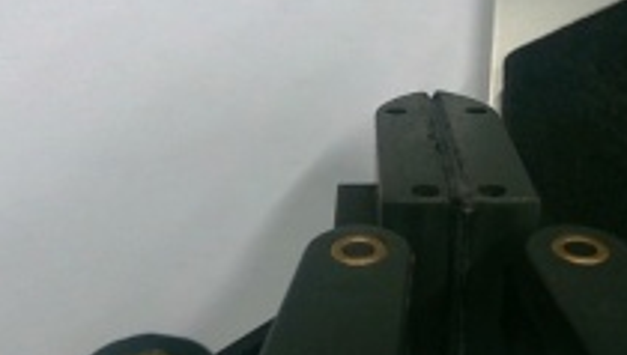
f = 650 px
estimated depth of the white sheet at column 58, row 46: 4.9 inches.
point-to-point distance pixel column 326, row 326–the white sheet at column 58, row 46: 3.5 inches.
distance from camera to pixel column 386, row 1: 5.1 inches.
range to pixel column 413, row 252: 3.1 inches.
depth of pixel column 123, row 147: 4.6 inches.
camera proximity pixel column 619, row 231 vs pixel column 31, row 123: Pixel column 619, row 231.
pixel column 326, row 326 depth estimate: 2.4 inches.
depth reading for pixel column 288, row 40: 4.9 inches.
